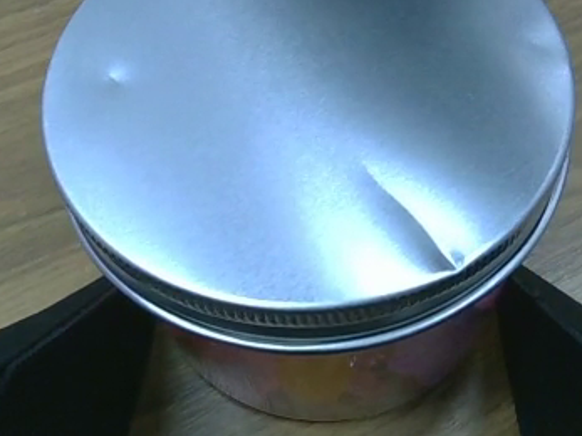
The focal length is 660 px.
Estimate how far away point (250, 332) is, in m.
0.088
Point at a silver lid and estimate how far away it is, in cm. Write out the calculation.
Position in the image: (307, 108)
Opposite edges: (52, 169), (570, 76)
Apparent size = √((570 − 52)² + (169 − 76)²) = 526 px
Real size ≈ 7.7 cm
Depth = focal length × real size ÷ apparent size = 660 × 7.7 ÷ 526 = 9.7 cm
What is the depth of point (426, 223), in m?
0.087
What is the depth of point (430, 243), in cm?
8.5
